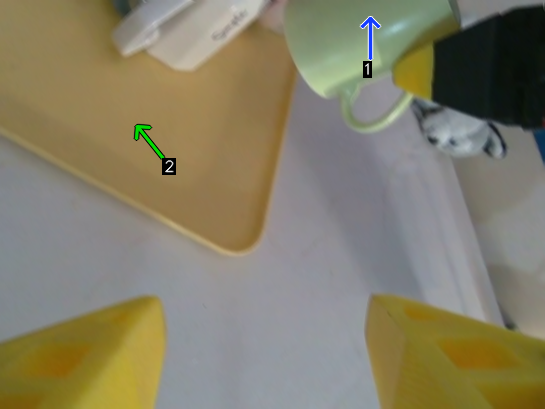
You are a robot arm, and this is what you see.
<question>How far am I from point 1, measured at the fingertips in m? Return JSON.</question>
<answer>{"result_m": 0.211}</answer>
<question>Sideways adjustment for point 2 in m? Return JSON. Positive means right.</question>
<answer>{"right_m": -0.089}</answer>
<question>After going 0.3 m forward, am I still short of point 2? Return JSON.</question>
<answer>{"result": false}</answer>
